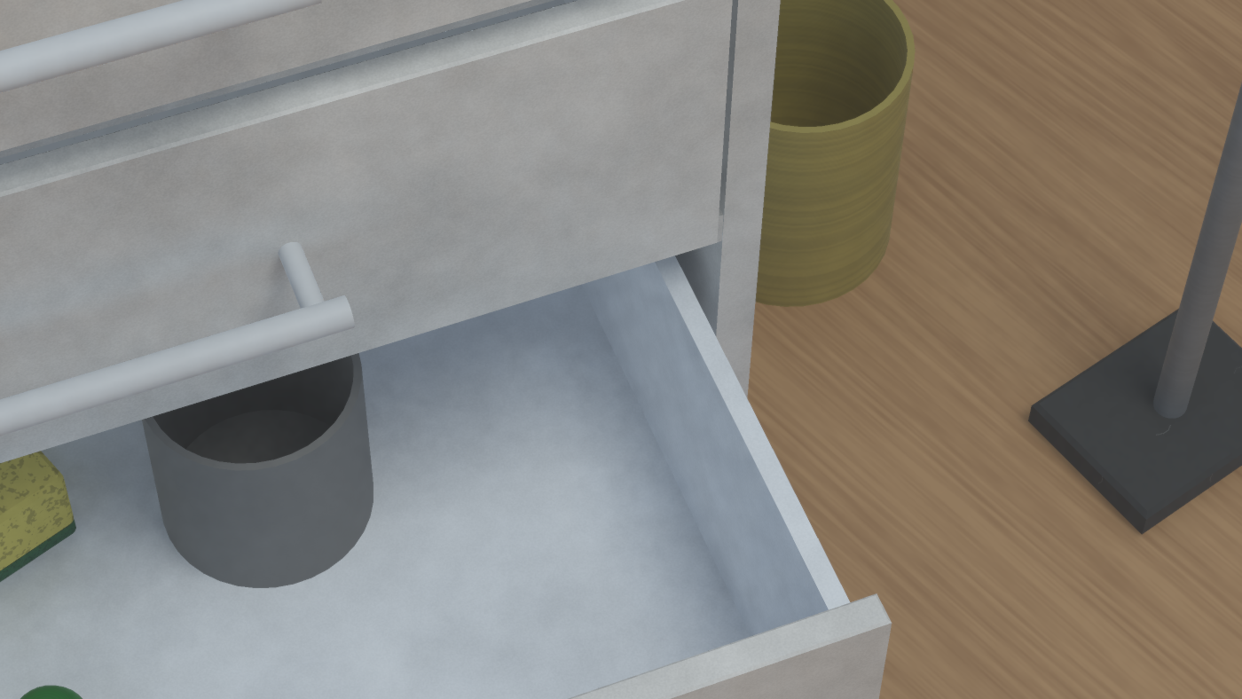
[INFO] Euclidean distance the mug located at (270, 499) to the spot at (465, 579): 9.3 cm
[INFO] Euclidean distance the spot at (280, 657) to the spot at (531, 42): 30.6 cm
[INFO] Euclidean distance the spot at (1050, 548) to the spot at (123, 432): 36.8 cm
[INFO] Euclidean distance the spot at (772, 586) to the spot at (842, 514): 11.4 cm
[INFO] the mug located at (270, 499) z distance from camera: 109.8 cm
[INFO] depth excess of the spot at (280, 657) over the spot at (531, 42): 19.8 cm
